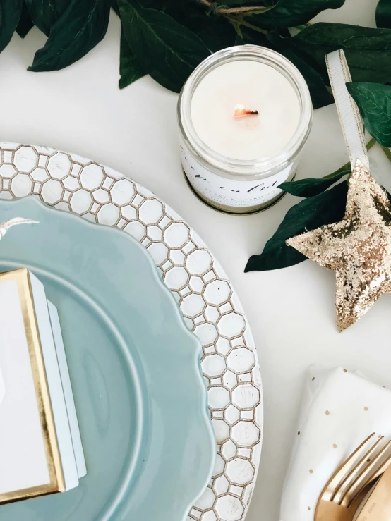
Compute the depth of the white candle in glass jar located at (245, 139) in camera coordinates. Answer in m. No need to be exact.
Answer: 0.43 m.
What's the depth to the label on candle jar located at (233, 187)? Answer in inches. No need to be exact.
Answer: 17 in.
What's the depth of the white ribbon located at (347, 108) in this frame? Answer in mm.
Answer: 448 mm.
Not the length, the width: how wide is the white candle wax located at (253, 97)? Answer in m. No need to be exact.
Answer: 0.06 m.
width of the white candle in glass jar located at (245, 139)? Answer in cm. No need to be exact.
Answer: 7 cm.
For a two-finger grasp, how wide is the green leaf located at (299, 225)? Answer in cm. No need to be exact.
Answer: 3 cm.
